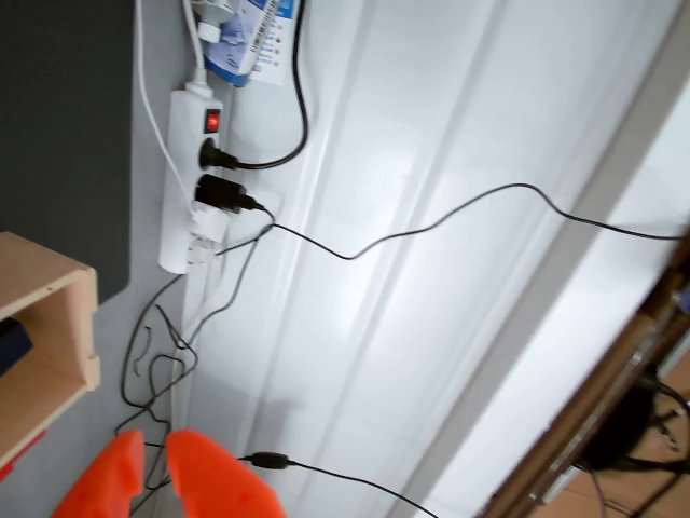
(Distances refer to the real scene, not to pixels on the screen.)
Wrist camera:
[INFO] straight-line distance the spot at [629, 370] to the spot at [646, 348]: 3.8 centimetres
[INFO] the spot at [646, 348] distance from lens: 45.2 centimetres
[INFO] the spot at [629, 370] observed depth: 47.0 centimetres
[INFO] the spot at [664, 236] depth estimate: 40.2 centimetres
